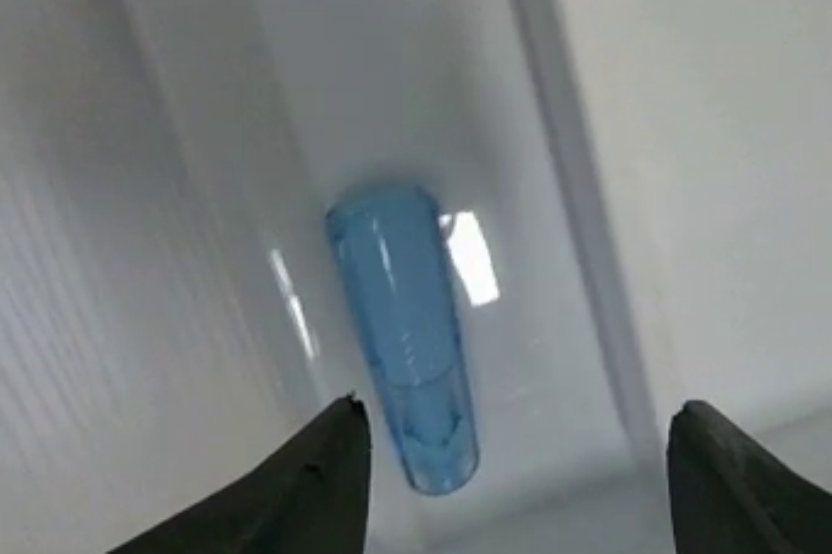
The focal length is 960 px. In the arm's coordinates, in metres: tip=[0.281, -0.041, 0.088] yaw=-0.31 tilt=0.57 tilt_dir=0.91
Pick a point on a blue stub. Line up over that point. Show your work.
Blue stub: pixel (406, 333)
Spot straight below the gripper: (441, 260)
Error right in the picture: about -0.010 m
Error up in the picture: about -0.017 m
Picture right, in the arm's axes = (cos(yaw), sin(yaw)) = (cos(-0.31), sin(-0.31)) = (0.952, -0.305)
Picture up, in the arm's axes = (-sin(yaw), cos(yaw)) = (0.305, 0.952)
Move = error right * picture right + error up * picture up = -0.010 * (0.952, -0.305) + (-0.017) * (0.305, 0.952) = (-0.015, -0.013) m
Target = tip + move = (0.281, -0.041) + (-0.015, -0.013) = (0.266, -0.054) m
Length of the move = sqrt((-0.015)^2 + (-0.013)^2) = 0.01985 m
Lined up to begin with (within 0.02 m)? 0.01985 < 0.02, so yes
